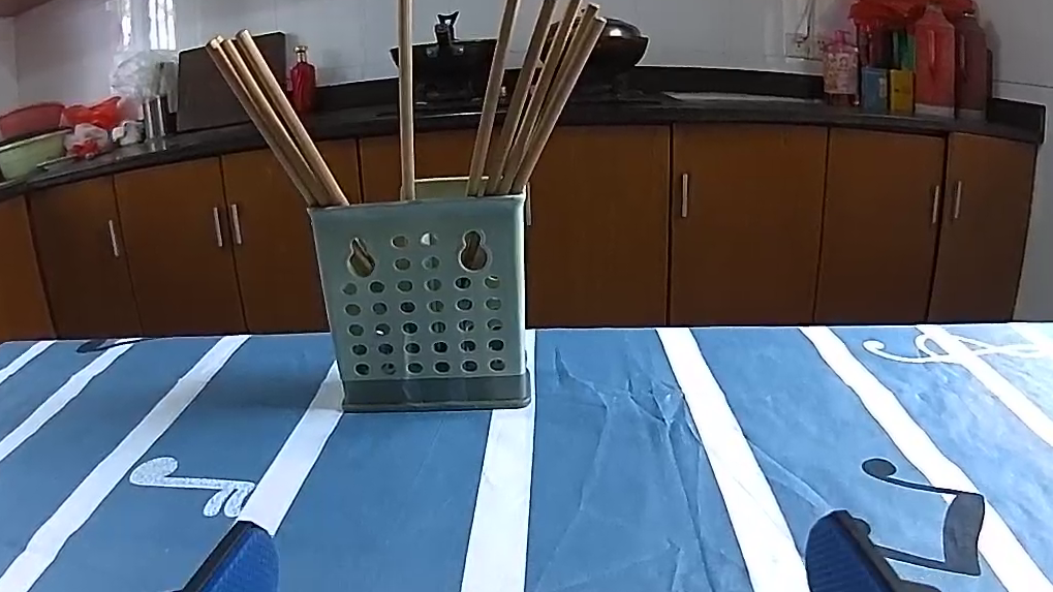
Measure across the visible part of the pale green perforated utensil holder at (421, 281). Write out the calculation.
Actual size ~ 13.2 cm
Opposite edges: (324, 299), (524, 290)
Size in pixels = sqrt((524 - 324)**2 + (299 - 290)**2) = 200 px
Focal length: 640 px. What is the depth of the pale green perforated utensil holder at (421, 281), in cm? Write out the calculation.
Distance = focal length * actual size / size in pixels = 640 * 13.2 / 200 = 42.2 cm
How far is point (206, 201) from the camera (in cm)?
153.4
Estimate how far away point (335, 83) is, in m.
1.97
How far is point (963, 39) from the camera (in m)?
1.54
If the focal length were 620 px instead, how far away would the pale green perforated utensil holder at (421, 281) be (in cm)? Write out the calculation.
Distance = focal length * actual size / size in pixels = 620 * 13.2 / 200 = 40.9 cm
